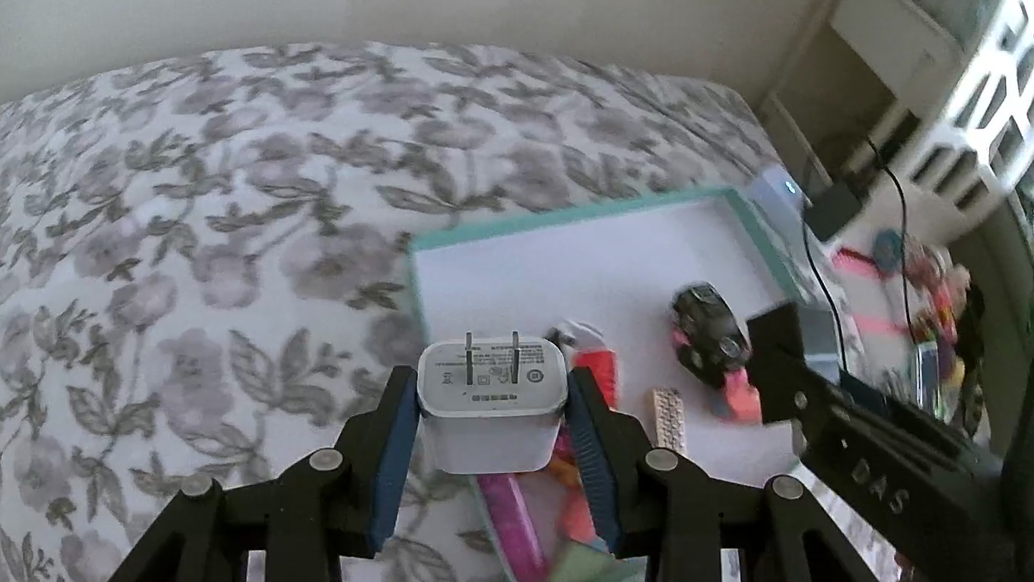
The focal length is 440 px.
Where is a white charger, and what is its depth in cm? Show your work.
Location: (491, 399)
Opposite edges: (420, 405), (565, 401)
Apparent size = √((565 − 420)² + (405 − 401)²) = 145 px
Actual size ≈ 3.6 cm
Depth = focal length × actual size / apparent size = 440 × 3.6 / 145 = 10.9 cm
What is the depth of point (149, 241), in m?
0.266
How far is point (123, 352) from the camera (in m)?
0.219
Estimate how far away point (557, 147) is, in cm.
35.9
